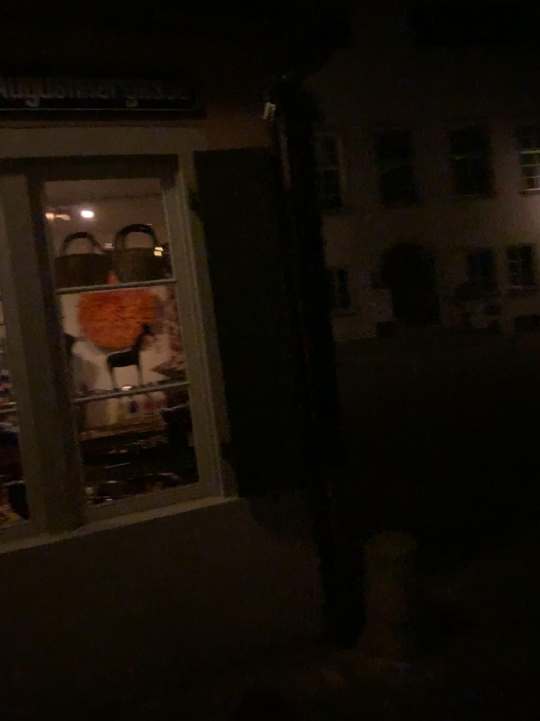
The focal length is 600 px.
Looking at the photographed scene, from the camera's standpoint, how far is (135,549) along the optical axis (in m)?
2.56

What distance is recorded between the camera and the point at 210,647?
8.82 feet

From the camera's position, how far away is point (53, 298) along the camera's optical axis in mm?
2504

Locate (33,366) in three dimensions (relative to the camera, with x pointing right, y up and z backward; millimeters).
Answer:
(-980, -56, -2502)

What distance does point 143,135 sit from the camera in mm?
2578

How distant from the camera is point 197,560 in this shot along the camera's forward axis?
2652mm

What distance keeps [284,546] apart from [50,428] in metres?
1.17

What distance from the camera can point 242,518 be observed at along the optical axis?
2.71 m

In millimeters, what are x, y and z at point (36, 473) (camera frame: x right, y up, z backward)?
(-966, -501, -2498)

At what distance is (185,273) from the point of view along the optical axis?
8.76 feet

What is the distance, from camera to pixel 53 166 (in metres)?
2.49

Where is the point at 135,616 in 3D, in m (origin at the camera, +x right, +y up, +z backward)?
(-0.57, -1.13, -2.56)

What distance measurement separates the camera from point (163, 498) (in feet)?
8.96

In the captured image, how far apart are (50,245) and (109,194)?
156cm
